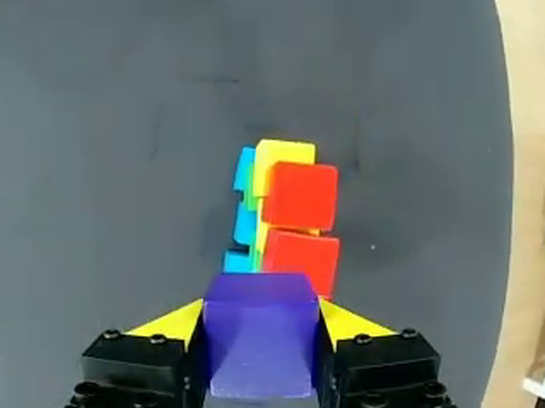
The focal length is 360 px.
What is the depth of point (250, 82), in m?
0.287
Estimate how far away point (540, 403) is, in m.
1.037
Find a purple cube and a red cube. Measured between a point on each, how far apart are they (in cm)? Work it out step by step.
Purple cube: pixel (260, 318), depth ≈ 8.3 cm
Red cube: pixel (303, 190), depth ≈ 16.5 cm
Offset across the image ≈ 3.2 cm
Depth offset = 16.5 - 8.3 = 8.2 cm
Straight-line distance = √(offset across the image² + depth offset²) = √(3.2² + 8.2²) = 8.8 cm
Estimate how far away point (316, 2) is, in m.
0.305
